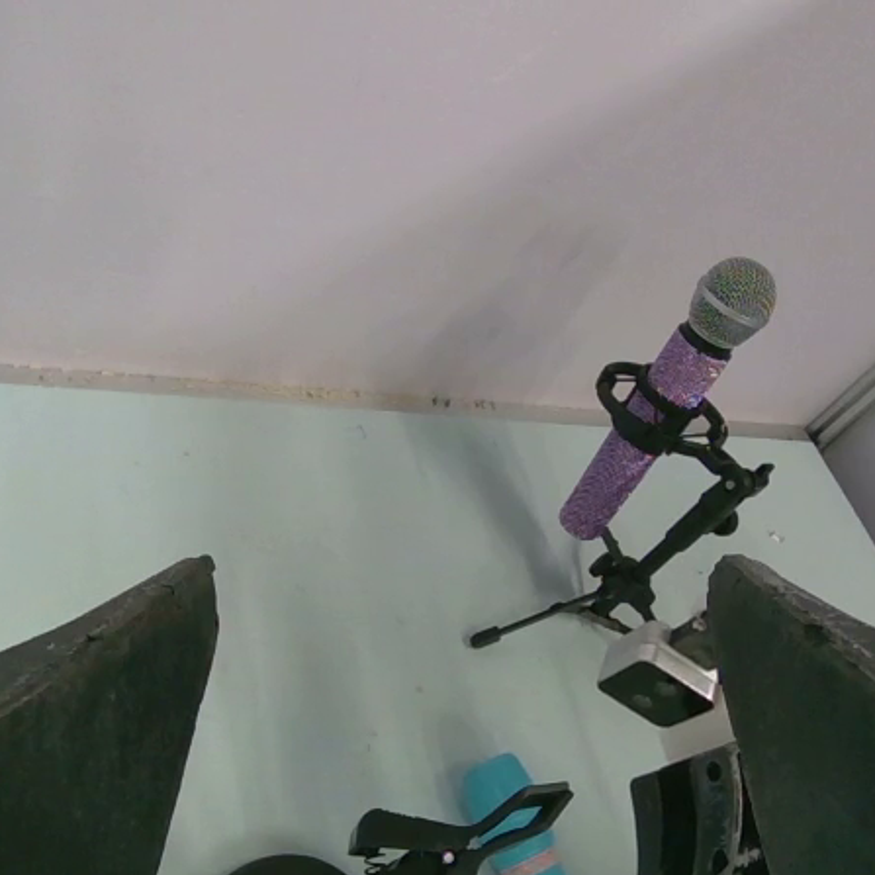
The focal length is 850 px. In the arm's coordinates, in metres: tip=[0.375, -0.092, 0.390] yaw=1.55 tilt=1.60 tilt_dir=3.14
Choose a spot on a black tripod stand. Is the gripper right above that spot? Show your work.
Black tripod stand: pixel (656, 439)
Going straight down, the gripper lands: below the image
Error right in the image ≈ 0.234 m
Error up in the image ≈ 0.315 m
Image right, in the arm's axes = (cos(yaw), sin(yaw)) = (cos(1.55), sin(1.55)) = (0.021, 1.000)
Image up, in the arm's axes = (-sin(yaw), cos(yaw)) = (-1.000, 0.021)
Move = error right * image right + error up * image up = 0.234 * (0.021, 1.000) + 0.315 * (-1.000, 0.021) = (-0.310, 0.241) m
Goal = tip + move = (0.375, -0.092) + (-0.310, 0.241) = (0.065, 0.149) m
Distance to move = sqrt((-0.310)^2 + 0.241^2) = 0.393 m
Lined up (within 0.02 m)? 0.393 >= 0.02, so no
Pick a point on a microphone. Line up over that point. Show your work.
Microphone: pixel (731, 304)
Going straight down, the gripper lands: below the image
Error right in the image ≈ 0.226 m
Error up in the image ≈ 0.339 m
Image right, in the arm's axes = (cos(yaw), sin(yaw)) = (cos(1.55), sin(1.55)) = (0.021, 1.000)
Image up, in the arm's axes = (-sin(yaw), cos(yaw)) = (-1.000, 0.021)
Move = error right * image right + error up * image up = 0.226 * (0.021, 1.000) + 0.339 * (-1.000, 0.021) = (-0.334, 0.233) m
Goal = tip + move = (0.375, -0.092) + (-0.334, 0.233) = (0.041, 0.141) m
Distance to move = sqrt((-0.334)^2 + 0.233^2) = 0.407 m
Already lined up (within 0.02 m)? 0.407 >= 0.02, so no
